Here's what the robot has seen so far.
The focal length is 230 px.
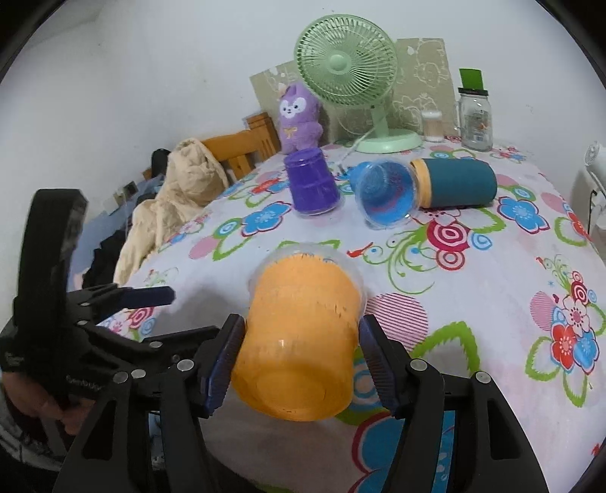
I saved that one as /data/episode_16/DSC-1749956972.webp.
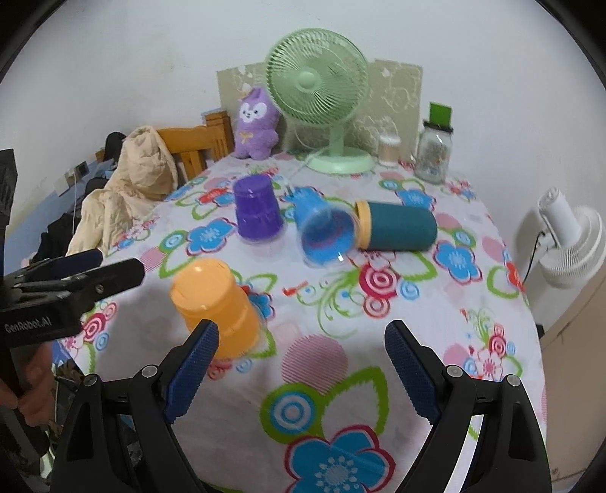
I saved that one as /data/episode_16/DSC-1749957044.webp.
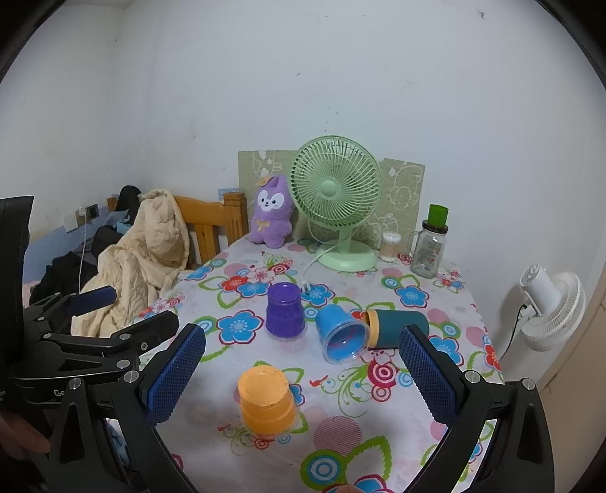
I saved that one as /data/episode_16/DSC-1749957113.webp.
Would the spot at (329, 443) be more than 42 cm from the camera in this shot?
no
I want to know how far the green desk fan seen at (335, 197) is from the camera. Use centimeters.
approximately 47.7 cm
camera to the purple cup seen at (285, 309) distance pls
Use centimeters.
approximately 35.3 cm
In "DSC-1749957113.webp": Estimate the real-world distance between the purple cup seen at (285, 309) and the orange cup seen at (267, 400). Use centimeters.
approximately 16.8 cm
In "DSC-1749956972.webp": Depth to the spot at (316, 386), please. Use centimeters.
approximately 8.3 cm
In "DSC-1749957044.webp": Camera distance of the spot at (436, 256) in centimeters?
approximately 28.4 cm
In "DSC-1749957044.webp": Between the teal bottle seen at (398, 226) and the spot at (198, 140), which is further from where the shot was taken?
the spot at (198, 140)
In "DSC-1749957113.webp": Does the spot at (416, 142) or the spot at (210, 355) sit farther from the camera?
the spot at (416, 142)
